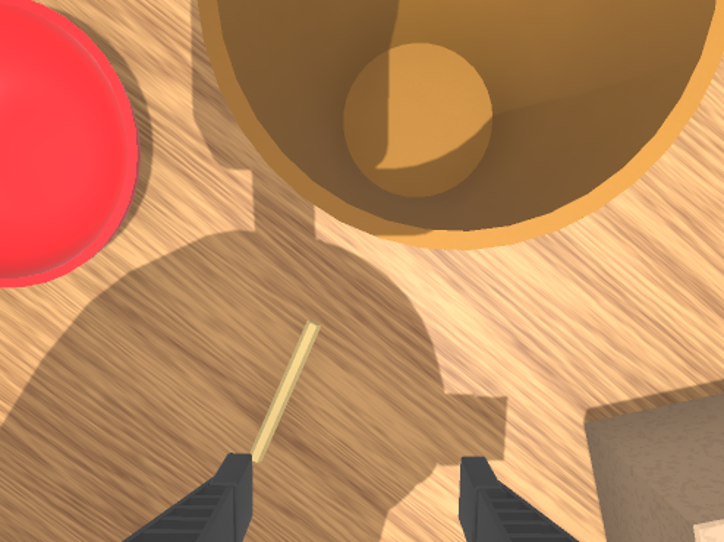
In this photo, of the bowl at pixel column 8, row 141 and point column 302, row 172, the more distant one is the bowl at pixel column 8, row 141.
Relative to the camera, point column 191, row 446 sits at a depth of 193 millimetres.
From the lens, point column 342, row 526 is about 193 millimetres away.
